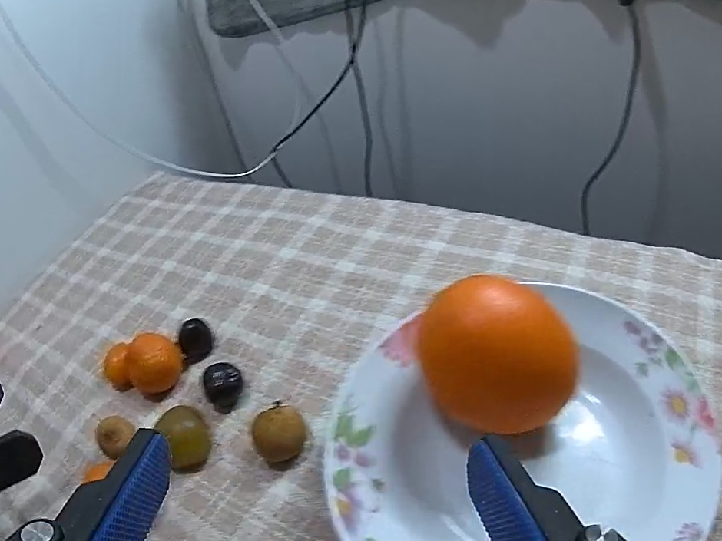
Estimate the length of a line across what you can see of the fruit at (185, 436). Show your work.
True size ≈ 3.4 cm
Edge pixels: (172, 407), (199, 467)
Size in pixels = sqrt((199 - 172)^2 + (467 - 407)^2) = 66 px
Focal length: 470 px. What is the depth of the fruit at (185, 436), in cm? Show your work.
Distance from the camera = focal length * true size / size in pixels = 470 * 3.4 / 66 = 24.2 cm
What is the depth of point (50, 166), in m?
0.42
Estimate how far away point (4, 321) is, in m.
0.39
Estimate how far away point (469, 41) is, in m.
0.37
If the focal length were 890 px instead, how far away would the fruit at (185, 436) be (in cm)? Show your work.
Distance from the camera = focal length * true size / size in pixels = 890 * 3.4 / 66 = 45.8 cm
